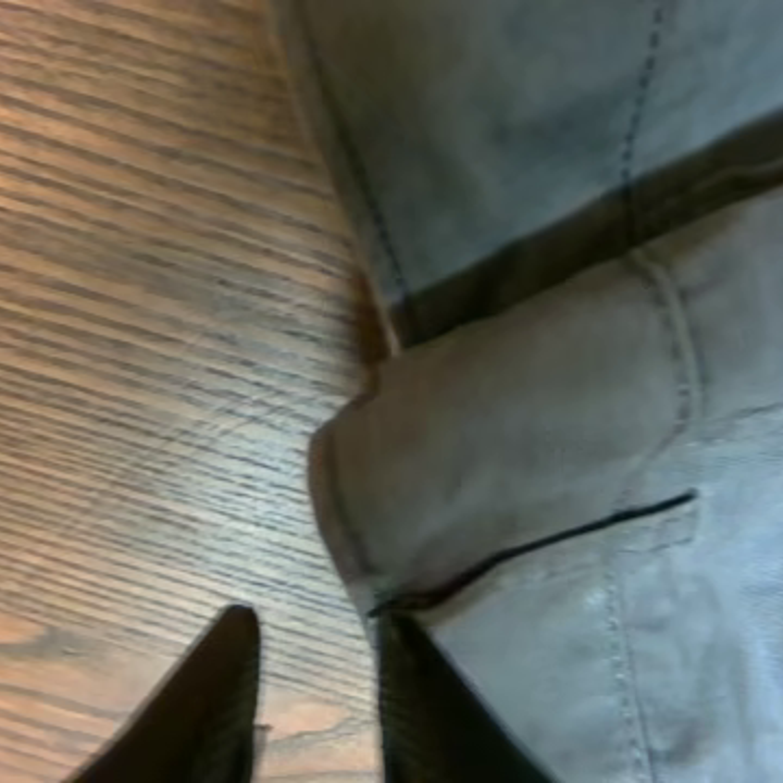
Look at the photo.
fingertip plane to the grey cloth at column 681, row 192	3.0 cm
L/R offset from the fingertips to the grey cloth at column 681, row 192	right 5.1 cm
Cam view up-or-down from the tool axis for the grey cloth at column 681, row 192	up
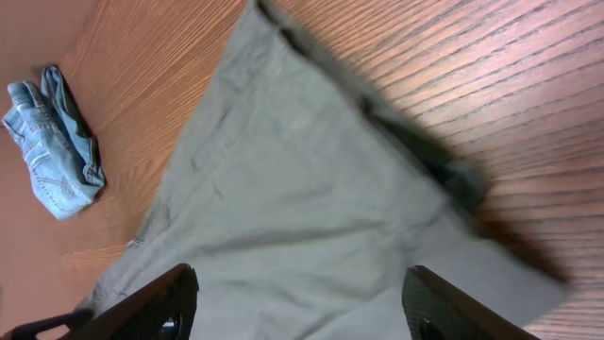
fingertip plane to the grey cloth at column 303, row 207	18.7 cm
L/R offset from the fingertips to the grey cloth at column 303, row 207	right 0.3 cm
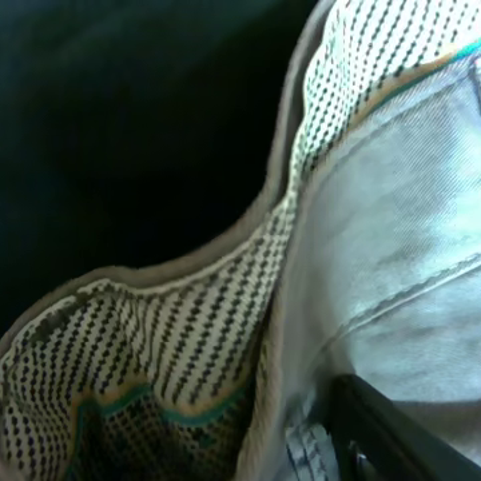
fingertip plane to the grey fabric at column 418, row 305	1.3 cm
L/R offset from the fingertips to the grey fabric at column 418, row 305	right 4.7 cm
